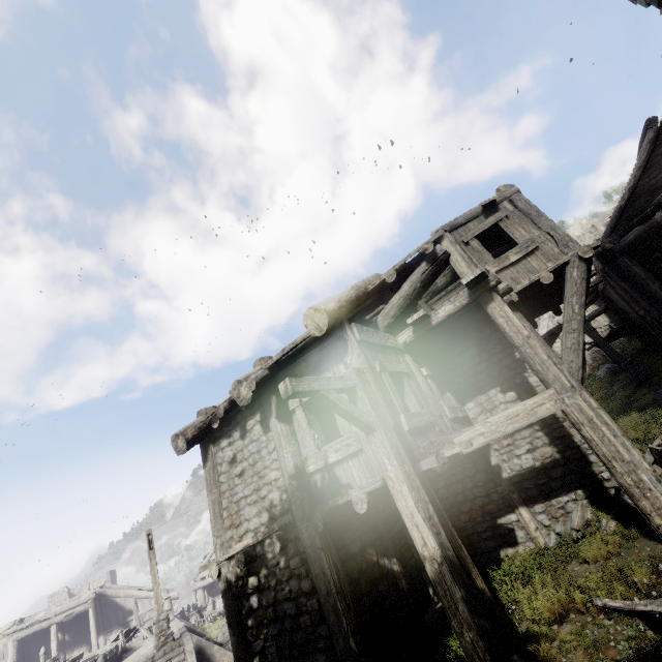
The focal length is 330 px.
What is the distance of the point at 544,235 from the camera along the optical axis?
29.5ft

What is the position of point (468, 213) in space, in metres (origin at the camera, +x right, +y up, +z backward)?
(4.23, 3.62, -10.22)

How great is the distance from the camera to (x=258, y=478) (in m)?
7.21

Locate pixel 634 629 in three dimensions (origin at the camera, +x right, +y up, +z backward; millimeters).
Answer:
(3748, -3684, -4086)

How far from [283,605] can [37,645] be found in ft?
111

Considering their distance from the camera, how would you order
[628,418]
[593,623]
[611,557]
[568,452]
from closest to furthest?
[593,623]
[611,557]
[568,452]
[628,418]

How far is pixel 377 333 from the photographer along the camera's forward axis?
7633mm

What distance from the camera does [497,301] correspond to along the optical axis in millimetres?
7301

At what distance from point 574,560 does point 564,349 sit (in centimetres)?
460

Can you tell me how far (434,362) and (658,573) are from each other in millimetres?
6049

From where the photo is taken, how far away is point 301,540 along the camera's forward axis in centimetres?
610

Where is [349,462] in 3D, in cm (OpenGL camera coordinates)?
(33, -242, -606)

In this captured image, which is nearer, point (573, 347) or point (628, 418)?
point (573, 347)

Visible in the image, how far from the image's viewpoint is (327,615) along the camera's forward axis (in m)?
5.47

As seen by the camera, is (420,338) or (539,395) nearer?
(539,395)

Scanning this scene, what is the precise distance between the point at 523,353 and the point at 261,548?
6.70 m

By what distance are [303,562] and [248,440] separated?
2.71 meters

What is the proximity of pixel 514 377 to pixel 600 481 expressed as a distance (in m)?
2.82

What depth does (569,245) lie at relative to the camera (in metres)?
8.55

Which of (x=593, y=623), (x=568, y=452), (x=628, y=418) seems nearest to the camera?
(x=593, y=623)

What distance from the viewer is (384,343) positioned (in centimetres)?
760

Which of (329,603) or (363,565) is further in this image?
(363,565)

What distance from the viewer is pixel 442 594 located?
3697 mm
